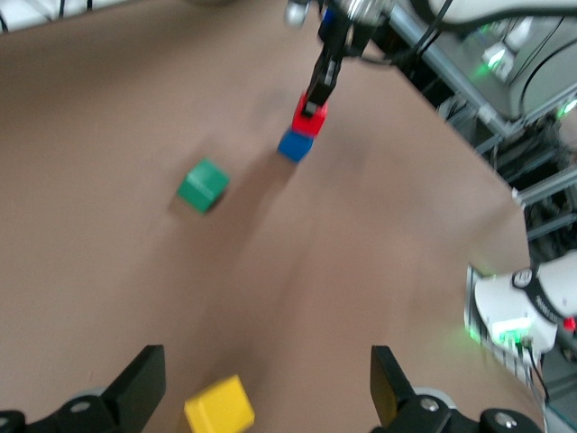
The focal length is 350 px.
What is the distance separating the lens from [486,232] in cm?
104.4

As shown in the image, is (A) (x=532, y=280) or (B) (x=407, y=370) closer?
(B) (x=407, y=370)

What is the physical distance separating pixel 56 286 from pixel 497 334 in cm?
83.5

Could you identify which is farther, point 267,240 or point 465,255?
point 465,255

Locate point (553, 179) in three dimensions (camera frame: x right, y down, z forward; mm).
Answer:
(990, -157, 1309)

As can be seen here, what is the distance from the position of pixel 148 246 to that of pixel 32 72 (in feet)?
0.966

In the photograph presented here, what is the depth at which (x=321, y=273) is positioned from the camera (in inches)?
23.59

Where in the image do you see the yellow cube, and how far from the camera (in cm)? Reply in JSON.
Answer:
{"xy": [219, 406], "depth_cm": 37.3}

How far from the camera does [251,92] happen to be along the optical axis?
28.79 inches

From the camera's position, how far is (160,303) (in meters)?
0.430

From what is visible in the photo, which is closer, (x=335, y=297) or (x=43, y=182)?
(x=43, y=182)

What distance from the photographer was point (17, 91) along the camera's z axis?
455 millimetres

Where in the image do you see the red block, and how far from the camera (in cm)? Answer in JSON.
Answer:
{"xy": [308, 119], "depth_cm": 60.4}

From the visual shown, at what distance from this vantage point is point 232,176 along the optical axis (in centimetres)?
59.2

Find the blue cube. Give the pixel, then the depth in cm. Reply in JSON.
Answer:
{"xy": [294, 144], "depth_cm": 66.2}

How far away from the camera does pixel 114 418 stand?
10.7 cm

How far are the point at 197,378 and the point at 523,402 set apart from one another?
28.57 inches

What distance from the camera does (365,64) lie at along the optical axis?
113.7cm

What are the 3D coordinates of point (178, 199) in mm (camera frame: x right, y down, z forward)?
(-165, -31, 513)

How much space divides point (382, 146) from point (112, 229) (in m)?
0.715
